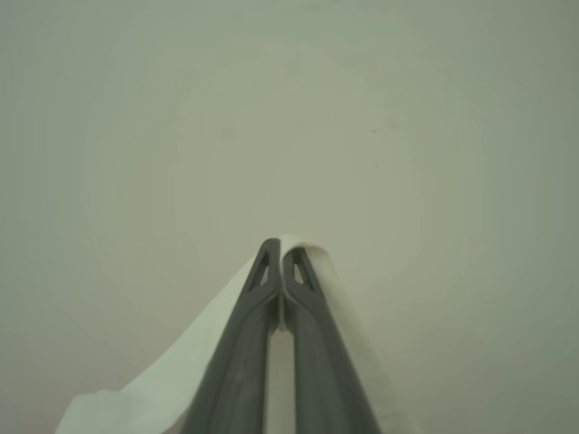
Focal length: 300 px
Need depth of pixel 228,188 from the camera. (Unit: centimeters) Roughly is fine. around 35 cm
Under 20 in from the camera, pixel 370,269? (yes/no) yes
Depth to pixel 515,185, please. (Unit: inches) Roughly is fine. around 9 in
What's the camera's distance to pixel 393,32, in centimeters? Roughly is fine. around 31 cm
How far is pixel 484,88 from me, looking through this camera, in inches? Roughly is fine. around 11 in
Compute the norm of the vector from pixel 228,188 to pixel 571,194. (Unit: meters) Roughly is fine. around 0.31 m
